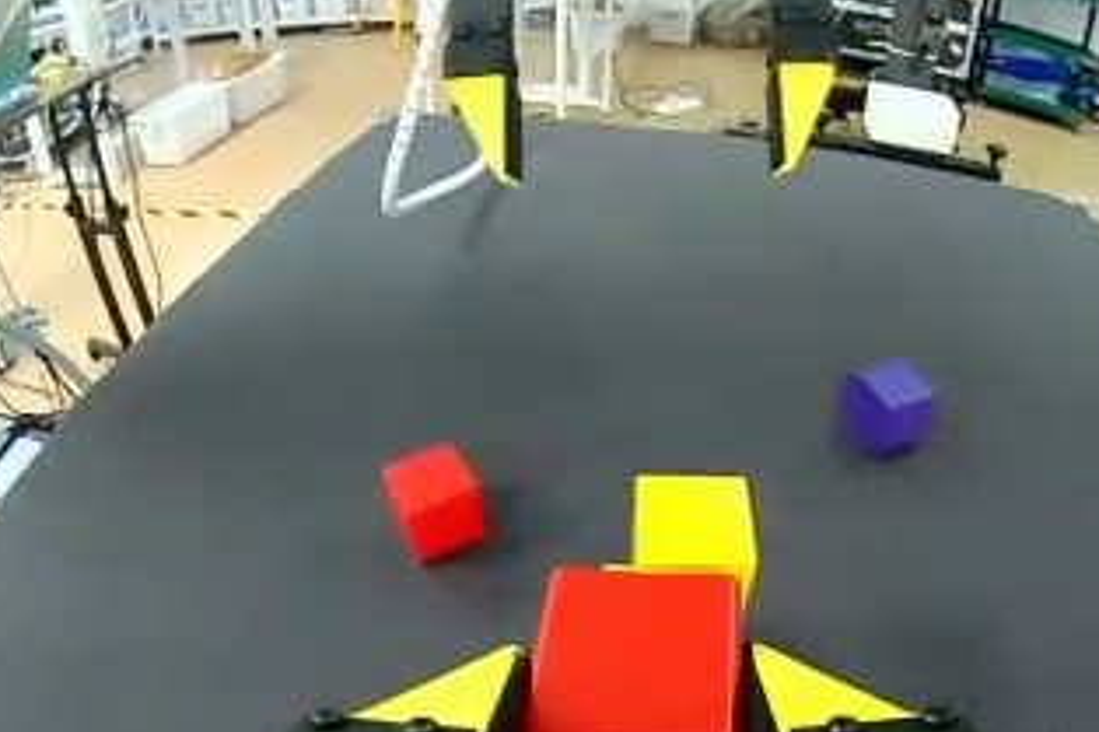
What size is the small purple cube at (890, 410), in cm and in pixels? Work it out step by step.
Physical span ≈ 4.3 cm
Opposite edges: (890, 362), (890, 453)
Apparent span = 453 − 362 = 91 px
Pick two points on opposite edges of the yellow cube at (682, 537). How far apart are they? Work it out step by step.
Physical span ≈ 3.1 cm
Opposite edges: (635, 537), (754, 537)
Apparent span = 754 − 635 = 119 px
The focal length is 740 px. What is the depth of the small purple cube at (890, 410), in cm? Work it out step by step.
Depth = focal length × physical span / apparent span = 740 × 4.3 / 91 = 35.0 cm
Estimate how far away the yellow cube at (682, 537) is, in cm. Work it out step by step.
Depth = focal length × physical span / apparent span = 740 × 3.1 / 119 = 19.3 cm
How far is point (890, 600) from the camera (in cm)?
27.7
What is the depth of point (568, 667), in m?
0.097
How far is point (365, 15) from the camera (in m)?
3.886
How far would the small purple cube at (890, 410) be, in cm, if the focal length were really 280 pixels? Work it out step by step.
Depth = focal length × physical span / apparent span = 280 × 4.3 / 91 = 13.2 cm
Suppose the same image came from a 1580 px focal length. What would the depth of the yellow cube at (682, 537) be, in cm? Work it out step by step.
Depth = focal length × physical span / apparent span = 1580 × 3.1 / 119 = 41.2 cm
